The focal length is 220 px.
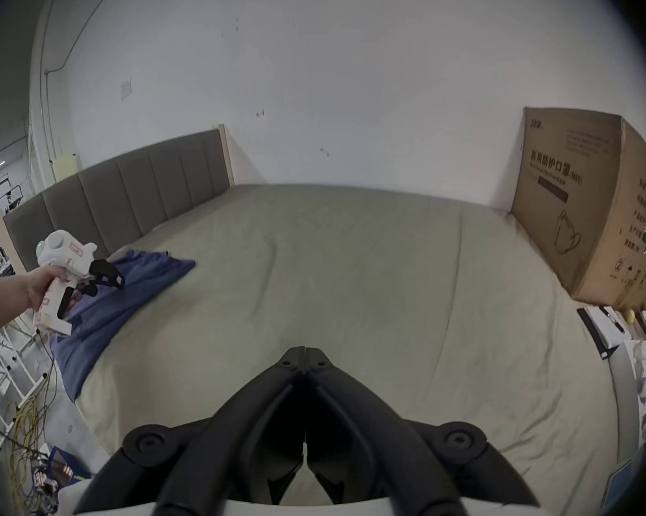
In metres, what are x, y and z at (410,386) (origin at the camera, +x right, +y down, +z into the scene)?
(0.123, 0.175, 0.263)

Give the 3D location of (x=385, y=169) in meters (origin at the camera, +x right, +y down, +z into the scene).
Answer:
(0.288, -0.401, 0.946)

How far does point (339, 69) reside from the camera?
2.459ft

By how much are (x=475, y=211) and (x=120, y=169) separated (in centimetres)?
141.4

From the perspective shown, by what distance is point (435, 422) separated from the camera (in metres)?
0.214

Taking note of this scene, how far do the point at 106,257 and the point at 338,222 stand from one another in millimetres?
876

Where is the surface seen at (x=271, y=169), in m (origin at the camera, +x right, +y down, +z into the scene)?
(-0.275, -0.486, 1.135)

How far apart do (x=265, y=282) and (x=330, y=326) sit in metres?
0.175

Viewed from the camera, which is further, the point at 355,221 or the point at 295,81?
the point at 295,81

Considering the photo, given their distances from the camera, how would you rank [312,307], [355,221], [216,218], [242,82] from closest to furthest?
[312,307], [355,221], [216,218], [242,82]

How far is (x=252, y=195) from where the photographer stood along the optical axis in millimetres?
1000

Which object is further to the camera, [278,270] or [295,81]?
[295,81]

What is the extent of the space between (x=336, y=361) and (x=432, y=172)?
906 millimetres

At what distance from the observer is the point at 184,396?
24.2 cm

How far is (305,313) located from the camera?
0.384m

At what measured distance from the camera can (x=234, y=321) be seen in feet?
1.207

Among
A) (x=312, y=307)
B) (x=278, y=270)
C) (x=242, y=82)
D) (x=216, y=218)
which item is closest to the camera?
(x=312, y=307)

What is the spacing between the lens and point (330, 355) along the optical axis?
312 millimetres

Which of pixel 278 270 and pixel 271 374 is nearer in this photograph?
pixel 271 374

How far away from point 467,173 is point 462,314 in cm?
75.8

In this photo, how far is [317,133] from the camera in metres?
0.953

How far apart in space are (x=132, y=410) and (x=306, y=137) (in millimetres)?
1149

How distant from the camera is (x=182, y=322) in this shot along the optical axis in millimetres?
362
